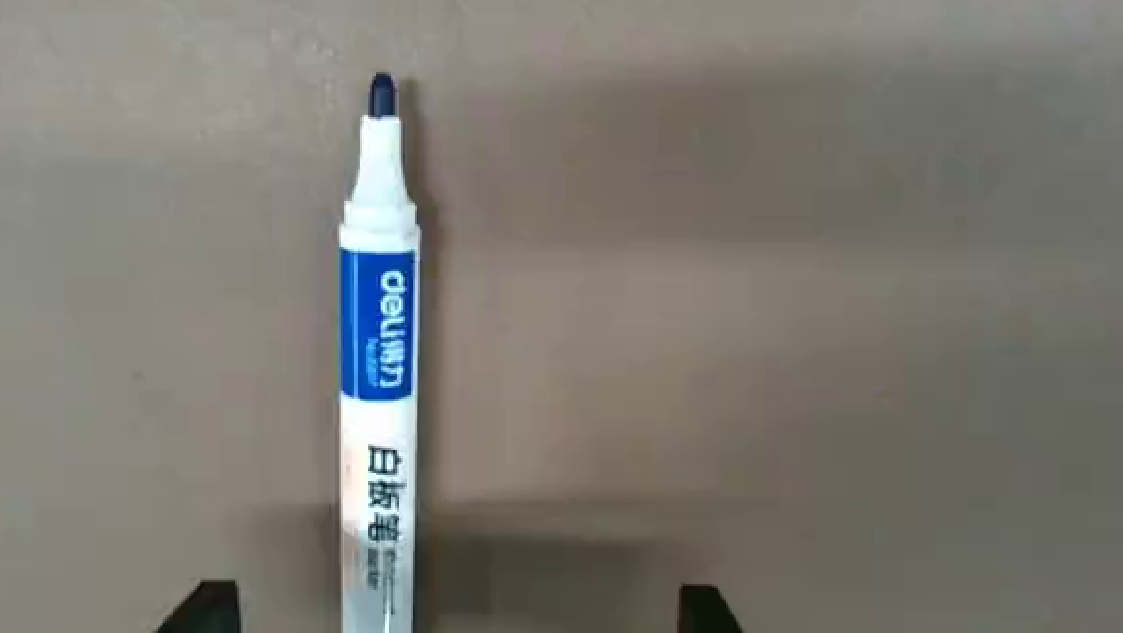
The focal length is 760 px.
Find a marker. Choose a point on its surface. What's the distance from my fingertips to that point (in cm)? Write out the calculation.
Where the fingertips would meet: at (463, 596), depth ≈ 15.6 cm
Marker: at (374, 417), depth ≈ 14.4 cm
Ahead = object depth - fingertip depth = 14.4 - 15.6 = -1.2 cm
Right of the fingertips ≈ -1.6 cm
Down from the fingertips ≈ -3.8 cm
Distance = sqrt(ahead^2 + right^2 + down^2) = sqrt((-1.2)^2 + (-1.6)^2 + (-3.8)^2) = 4.3 cm
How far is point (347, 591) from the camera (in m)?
0.156
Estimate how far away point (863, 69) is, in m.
0.128
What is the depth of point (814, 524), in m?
0.153
